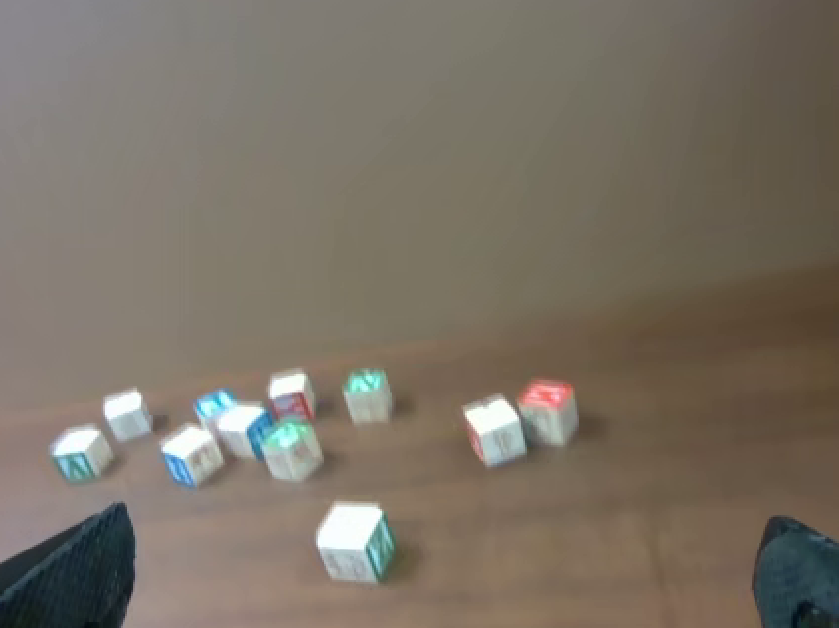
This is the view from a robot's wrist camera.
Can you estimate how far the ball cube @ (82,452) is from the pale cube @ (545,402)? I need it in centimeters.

It's about 37.9 cm.

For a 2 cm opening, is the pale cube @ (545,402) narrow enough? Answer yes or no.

no

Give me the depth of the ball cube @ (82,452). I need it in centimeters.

52.5 cm from the camera.

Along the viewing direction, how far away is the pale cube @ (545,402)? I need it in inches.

Close to 17.2 in.

